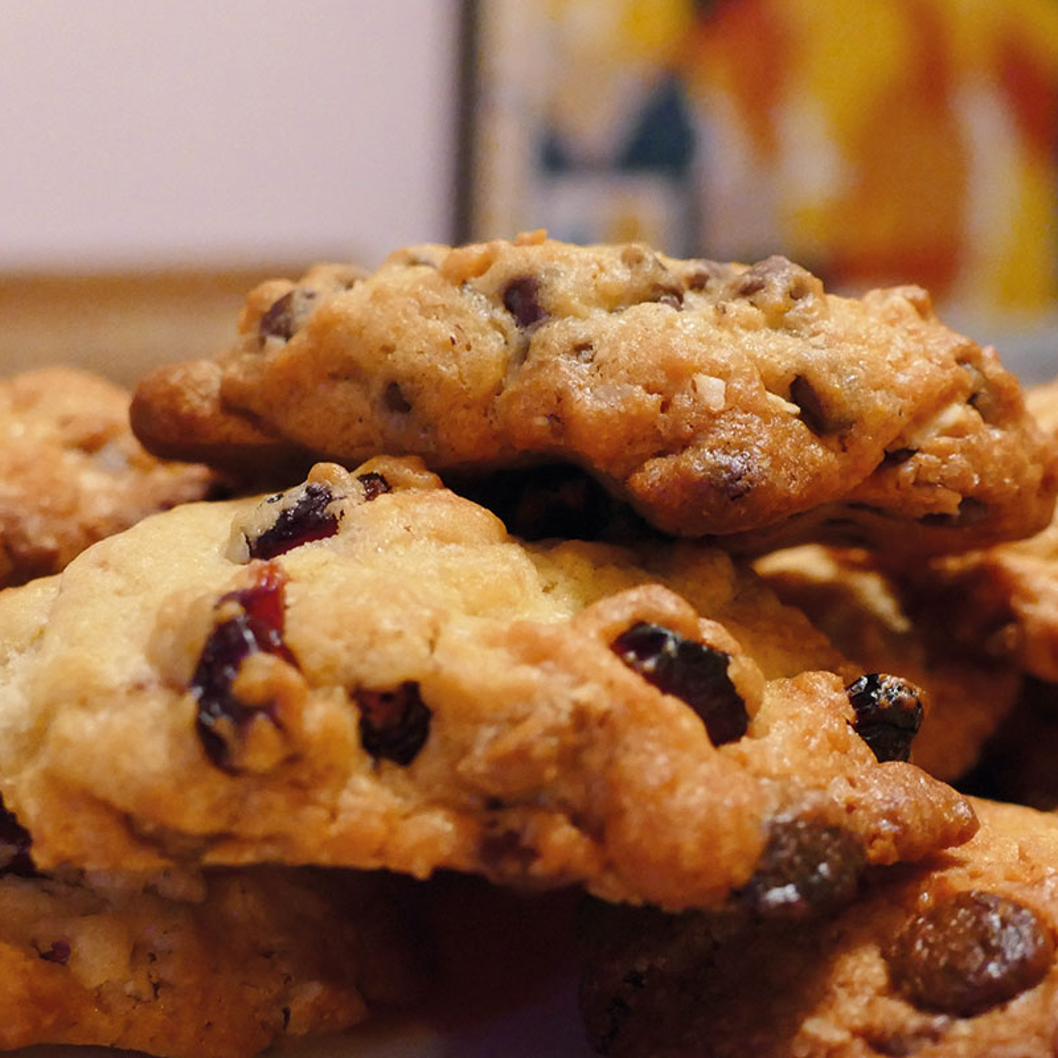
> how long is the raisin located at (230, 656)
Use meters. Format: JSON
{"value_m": 0.013}
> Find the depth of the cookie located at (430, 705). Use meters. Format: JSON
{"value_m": 0.150}
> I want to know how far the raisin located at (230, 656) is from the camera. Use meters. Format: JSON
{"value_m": 0.149}
